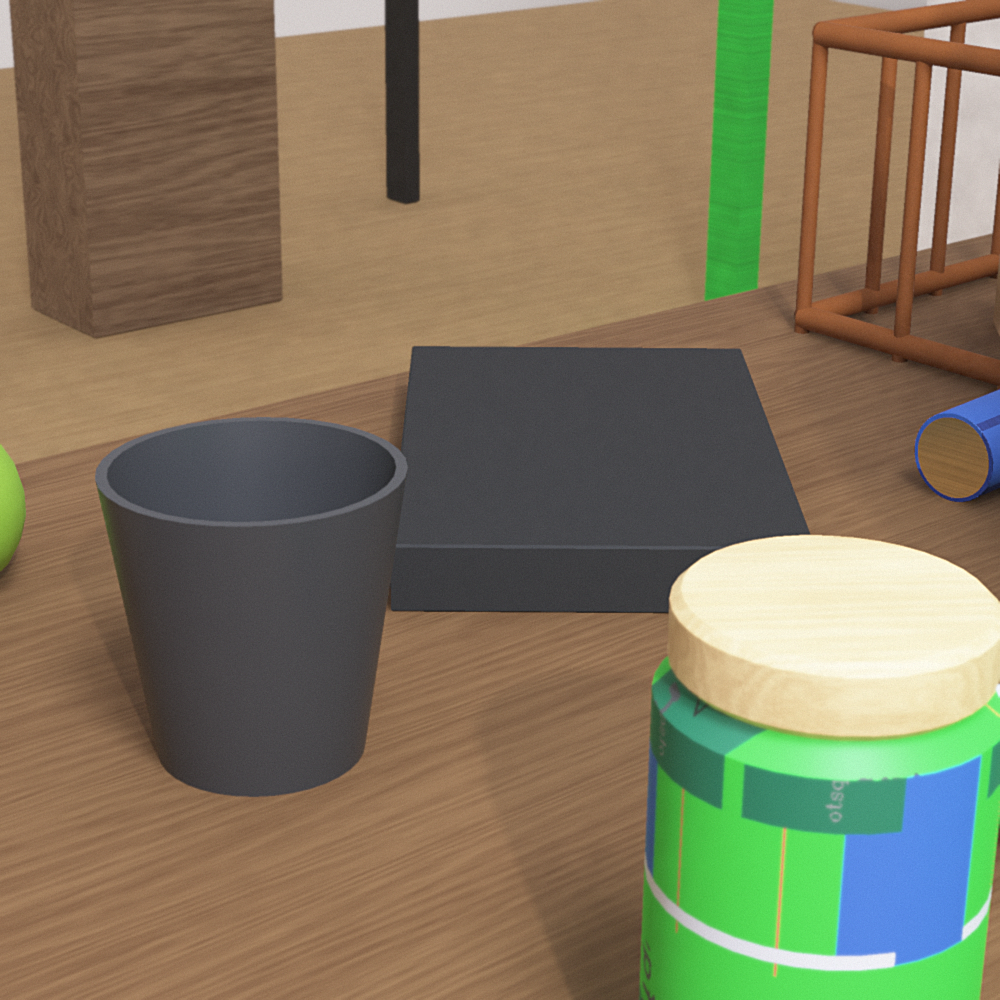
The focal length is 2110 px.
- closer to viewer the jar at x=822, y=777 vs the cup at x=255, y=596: The jar
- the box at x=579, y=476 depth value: 71.5 centimeters
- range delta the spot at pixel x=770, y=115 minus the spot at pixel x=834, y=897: 436.8 centimeters
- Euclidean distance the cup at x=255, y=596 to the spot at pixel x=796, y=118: 433.3 centimeters
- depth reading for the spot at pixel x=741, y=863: 37.2 centimeters
